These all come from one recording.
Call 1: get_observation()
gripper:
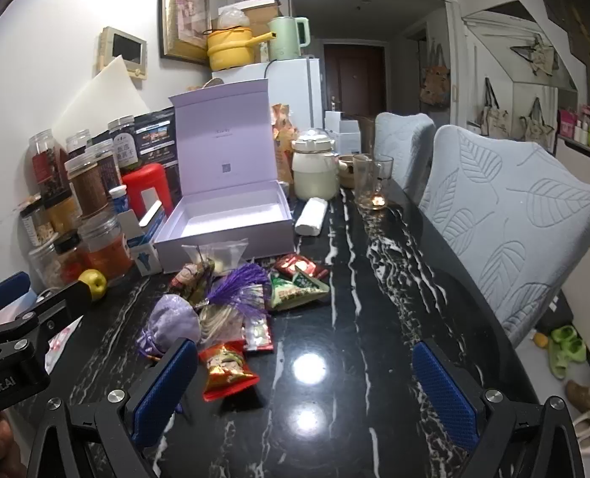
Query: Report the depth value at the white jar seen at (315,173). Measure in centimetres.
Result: About 54.1 cm
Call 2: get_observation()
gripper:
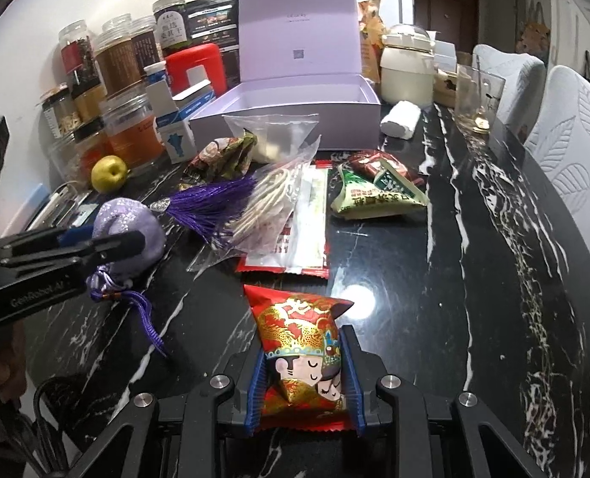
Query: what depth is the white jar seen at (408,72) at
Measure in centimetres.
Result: About 33.7 cm
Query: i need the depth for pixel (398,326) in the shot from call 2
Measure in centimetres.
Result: About 13.0 cm
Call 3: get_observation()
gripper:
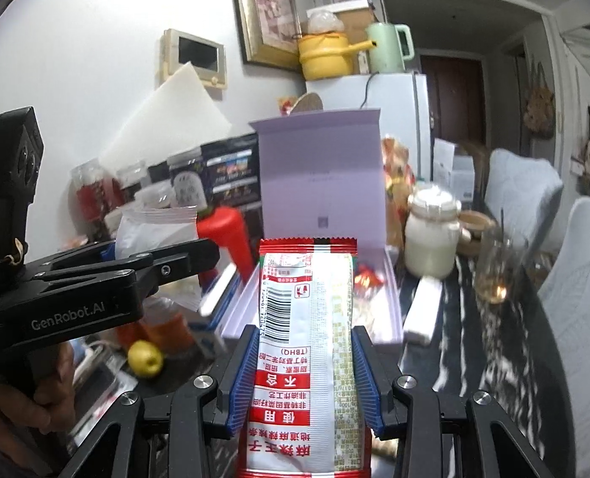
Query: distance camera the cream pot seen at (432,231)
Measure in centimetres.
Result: About 37.1 cm
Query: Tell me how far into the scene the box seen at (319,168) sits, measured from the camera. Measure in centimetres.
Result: About 45.0 cm
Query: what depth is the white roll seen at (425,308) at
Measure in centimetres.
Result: About 33.5 cm
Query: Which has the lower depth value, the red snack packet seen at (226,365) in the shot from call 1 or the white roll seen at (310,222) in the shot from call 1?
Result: The red snack packet
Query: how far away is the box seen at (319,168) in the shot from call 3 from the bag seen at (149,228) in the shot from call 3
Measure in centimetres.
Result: About 35.5 cm
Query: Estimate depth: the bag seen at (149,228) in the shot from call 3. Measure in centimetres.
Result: About 14.1 cm
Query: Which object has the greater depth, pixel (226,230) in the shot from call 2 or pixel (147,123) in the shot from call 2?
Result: Pixel (147,123) in the shot from call 2
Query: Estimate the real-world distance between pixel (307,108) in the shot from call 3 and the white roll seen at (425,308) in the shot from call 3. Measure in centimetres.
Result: About 61.8 cm
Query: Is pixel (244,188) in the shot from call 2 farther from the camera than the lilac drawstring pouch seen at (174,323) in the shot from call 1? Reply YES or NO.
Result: NO
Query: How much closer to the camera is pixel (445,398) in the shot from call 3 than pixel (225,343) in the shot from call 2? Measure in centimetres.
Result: 7.3 cm
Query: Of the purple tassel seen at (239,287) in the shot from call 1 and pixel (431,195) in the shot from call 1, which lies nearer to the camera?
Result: The purple tassel seen at (239,287) in the shot from call 1
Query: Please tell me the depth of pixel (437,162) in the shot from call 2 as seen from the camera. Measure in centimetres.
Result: About 25.5 cm
